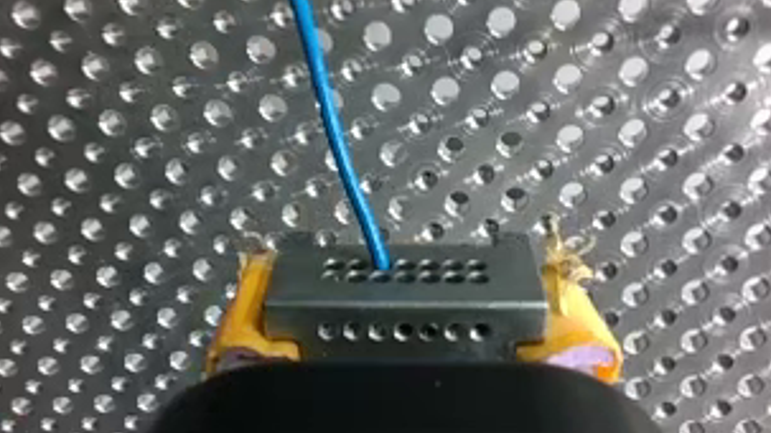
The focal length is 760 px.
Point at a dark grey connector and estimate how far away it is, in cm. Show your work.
Pixel: (400, 294)
Edge pixels: (265, 296), (543, 296)
Size in pixels = 543 - 265 = 278 px
True size ≈ 4.5 cm
Distance from the camera = focal length · true size / size in pixels = 760 · 4.5 / 278 = 12.3 cm
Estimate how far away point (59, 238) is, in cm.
31.7
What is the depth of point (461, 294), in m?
0.123
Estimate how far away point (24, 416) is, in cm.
35.9
